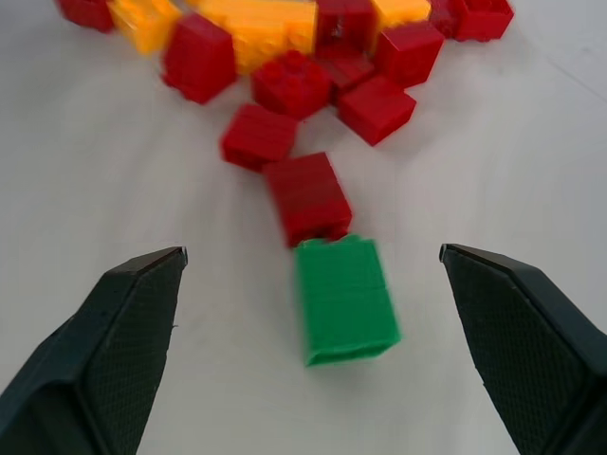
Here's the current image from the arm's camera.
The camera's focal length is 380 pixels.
### Distance from the surface at <339, 111> to the red brick seen at <305, 198>? Round it.
7 cm

### For this image, determine the depth of the red brick seen at <305, 198>. Round it.
17 cm

### Tell me by how much the surface at <339, 111> is farther from the camera than the surface at <343, 301>. Round it.
7 cm

### How far does the block seen at <346, 300> sit from the surface at <273, 277>? Round it.
4 cm

### How far does the block seen at <346, 300> lie from the point of view of this shot? Round it.
14 cm

### From the camera's point of view, is the surface at <321, 293> or the surface at <555, 422> farther away?
the surface at <321, 293>

### Looking at this photo, is the surface at <474, 121> or the surface at <273, 277> farther from where the picture was taken?
the surface at <474, 121>

